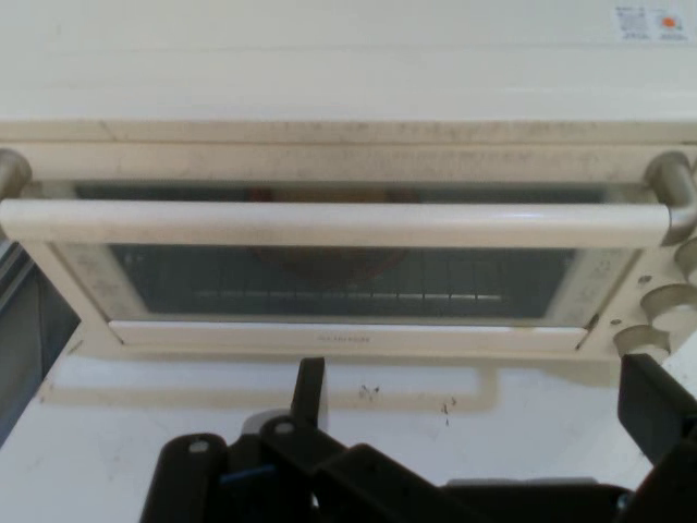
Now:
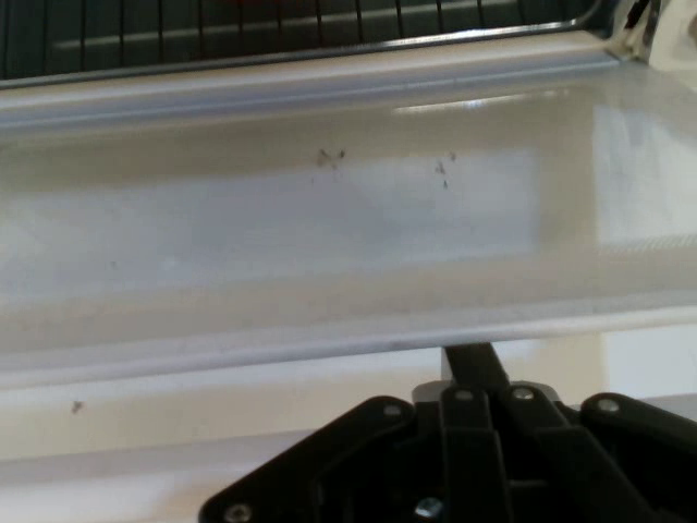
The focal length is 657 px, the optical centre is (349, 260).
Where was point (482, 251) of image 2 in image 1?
[469, 471]
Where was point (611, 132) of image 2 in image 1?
[567, 394]
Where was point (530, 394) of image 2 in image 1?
on the gripper
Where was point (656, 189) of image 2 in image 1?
[596, 440]
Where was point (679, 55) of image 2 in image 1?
[609, 352]
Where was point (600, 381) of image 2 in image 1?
out of view
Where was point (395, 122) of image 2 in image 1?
[416, 367]
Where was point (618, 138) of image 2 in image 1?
[571, 399]
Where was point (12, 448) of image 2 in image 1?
out of view
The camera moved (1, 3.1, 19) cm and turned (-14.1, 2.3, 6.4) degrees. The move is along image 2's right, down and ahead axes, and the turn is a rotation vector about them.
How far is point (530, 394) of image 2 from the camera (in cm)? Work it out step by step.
In image 1: it moves with the camera, so can't triangulate
Depth ≈ 13.7 cm
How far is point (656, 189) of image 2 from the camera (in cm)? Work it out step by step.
In image 1: (596, 440)
Lens distortion: small
Without the rotation = (596, 440) rotated by (14.1, -2.3, -6.4) degrees = (568, 247)
Disparity in x = 568 - 656 = -88 px
Pixels from centre = 568 - 349 = 219 px
Depth = (focal length × move right - pixels from centre × move ahead) / disparity = (657 × 1 - 219 × 19) / (-88) = (657 - 4161) / (-88) = -3504 / (-88) = 39.8 cm
